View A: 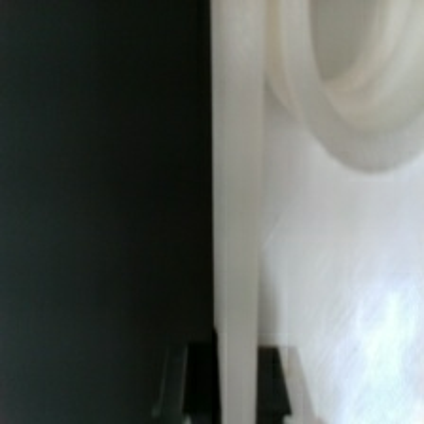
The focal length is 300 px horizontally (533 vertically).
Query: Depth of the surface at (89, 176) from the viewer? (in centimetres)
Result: That's 11.0 centimeters.
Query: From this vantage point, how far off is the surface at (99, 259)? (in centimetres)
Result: Close to 11.6 centimeters.
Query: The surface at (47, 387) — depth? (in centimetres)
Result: Close to 12.4 centimeters.
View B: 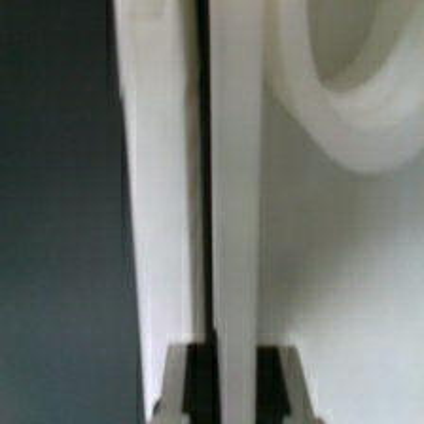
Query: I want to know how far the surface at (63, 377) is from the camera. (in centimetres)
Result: It's about 15.9 centimeters away.
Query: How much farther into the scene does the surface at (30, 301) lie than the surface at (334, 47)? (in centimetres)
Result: 7.6 centimeters farther.
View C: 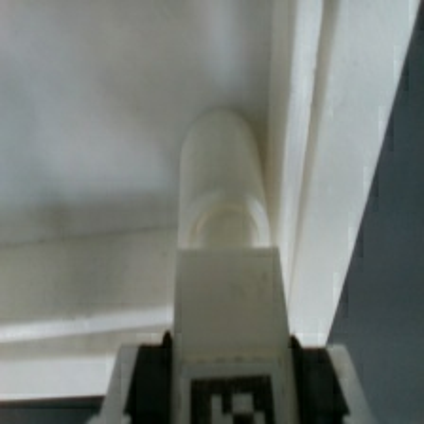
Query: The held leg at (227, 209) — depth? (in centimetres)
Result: 10.3 centimeters.
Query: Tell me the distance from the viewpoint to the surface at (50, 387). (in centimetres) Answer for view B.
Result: Roughly 16.2 centimeters.
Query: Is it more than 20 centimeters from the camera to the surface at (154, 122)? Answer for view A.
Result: No
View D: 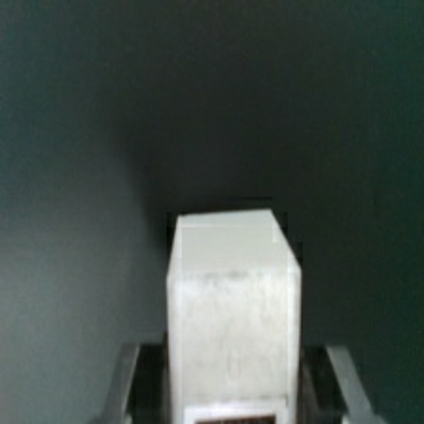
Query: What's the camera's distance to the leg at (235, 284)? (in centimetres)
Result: 7.1 centimeters or so.
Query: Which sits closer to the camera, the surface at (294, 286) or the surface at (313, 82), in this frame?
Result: The surface at (294, 286) is the nearer one.
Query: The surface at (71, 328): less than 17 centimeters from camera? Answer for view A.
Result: Yes
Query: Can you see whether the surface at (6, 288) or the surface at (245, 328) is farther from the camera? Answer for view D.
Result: The surface at (6, 288) is farther.
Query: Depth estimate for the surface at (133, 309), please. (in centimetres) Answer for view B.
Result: Approximately 14.6 centimeters.
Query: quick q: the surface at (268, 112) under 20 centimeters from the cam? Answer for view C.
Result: Yes
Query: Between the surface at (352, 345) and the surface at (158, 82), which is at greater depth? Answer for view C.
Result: The surface at (352, 345), by depth.
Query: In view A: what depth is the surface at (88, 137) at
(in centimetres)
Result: Close to 10.7 centimeters.
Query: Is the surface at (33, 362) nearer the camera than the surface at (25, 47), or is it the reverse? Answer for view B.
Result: It looks like the surface at (25, 47) is nearer.
